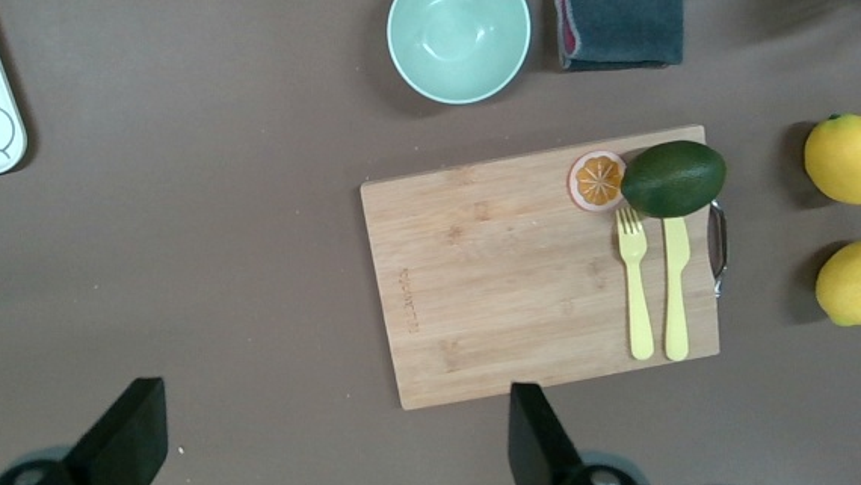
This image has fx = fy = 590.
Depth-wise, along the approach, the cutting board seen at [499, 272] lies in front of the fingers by 397 mm.
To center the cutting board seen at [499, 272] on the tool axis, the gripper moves 129 mm right and 73 mm down.
